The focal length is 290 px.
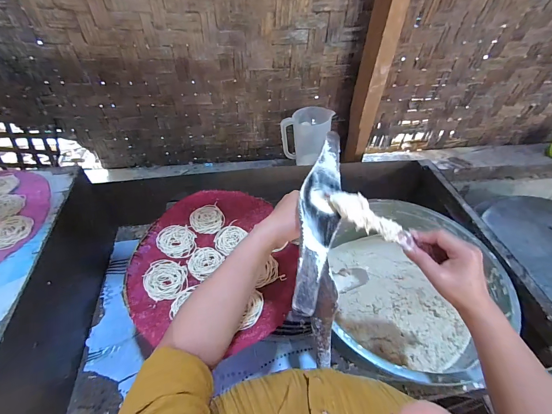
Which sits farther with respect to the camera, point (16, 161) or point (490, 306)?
point (16, 161)

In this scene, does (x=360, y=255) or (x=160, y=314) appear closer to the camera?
(x=160, y=314)

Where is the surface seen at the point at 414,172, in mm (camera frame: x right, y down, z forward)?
(415, -104, 859)

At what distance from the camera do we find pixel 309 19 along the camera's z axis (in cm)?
66.2

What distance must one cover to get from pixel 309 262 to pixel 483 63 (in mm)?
918

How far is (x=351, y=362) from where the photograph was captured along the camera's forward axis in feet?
2.043

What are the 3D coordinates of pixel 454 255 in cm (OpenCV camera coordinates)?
(22.5, 6.1, 36.0)

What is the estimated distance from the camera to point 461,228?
26.69 inches

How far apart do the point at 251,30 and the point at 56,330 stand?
0.753 m

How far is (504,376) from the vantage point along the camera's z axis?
13.14 inches

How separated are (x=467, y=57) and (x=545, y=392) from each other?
84.1 cm

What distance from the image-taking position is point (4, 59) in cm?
66.2

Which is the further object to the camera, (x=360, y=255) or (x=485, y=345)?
(x=360, y=255)

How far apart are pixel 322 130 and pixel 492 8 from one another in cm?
51.0

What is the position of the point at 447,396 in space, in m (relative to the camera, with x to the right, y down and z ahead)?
(0.347, 0.385, 0.580)

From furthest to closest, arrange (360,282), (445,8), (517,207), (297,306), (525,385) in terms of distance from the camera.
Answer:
(517,207) > (445,8) > (360,282) > (525,385) > (297,306)

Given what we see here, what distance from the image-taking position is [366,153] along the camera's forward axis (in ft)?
3.372

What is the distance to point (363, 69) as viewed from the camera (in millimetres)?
729

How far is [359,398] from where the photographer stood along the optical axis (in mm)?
331

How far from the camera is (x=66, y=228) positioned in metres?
0.615

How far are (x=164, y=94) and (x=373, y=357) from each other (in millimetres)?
766

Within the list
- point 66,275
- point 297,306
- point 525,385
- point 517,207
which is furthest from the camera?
point 517,207

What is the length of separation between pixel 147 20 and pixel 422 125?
85.6cm
